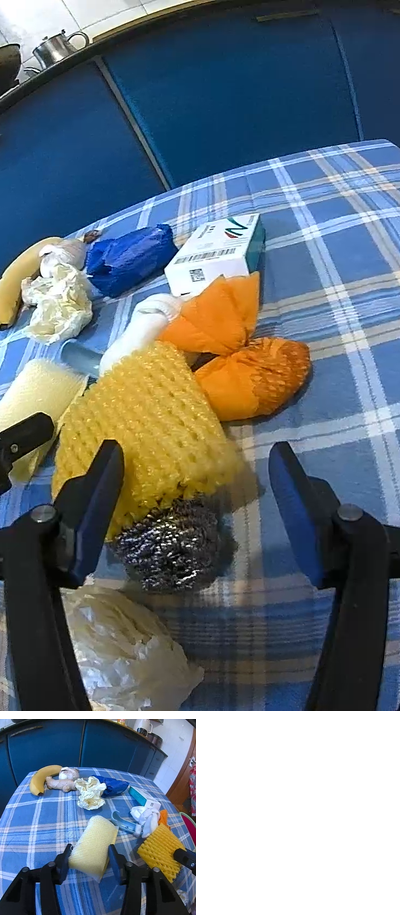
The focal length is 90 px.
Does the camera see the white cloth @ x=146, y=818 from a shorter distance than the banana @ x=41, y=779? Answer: Yes.
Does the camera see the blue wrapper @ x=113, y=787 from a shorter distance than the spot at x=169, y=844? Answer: No.
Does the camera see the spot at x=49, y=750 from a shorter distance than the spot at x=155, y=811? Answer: No.
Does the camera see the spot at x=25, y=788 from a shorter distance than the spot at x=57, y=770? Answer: Yes.
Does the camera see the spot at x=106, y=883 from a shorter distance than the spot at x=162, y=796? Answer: Yes.
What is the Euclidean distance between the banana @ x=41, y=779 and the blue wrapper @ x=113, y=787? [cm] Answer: 17.4 centimetres or so.
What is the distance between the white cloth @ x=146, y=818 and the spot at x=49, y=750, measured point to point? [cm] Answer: It's about 48.6 centimetres.
